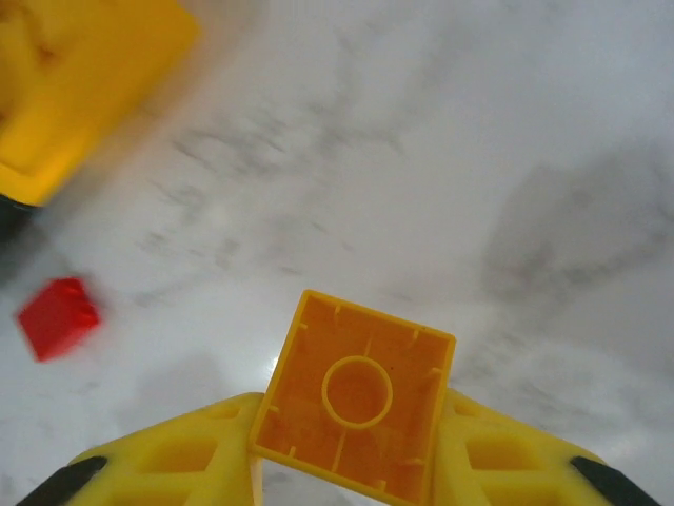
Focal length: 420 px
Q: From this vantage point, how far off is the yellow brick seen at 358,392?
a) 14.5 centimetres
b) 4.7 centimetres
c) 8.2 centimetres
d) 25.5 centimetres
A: c
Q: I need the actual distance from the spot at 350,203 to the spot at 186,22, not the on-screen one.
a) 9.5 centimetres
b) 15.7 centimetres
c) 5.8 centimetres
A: a
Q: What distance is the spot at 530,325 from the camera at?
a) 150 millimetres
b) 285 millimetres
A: a
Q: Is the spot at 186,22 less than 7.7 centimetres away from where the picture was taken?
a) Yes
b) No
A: b
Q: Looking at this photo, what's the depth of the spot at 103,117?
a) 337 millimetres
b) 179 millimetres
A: b
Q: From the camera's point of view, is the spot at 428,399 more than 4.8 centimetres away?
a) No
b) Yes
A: b
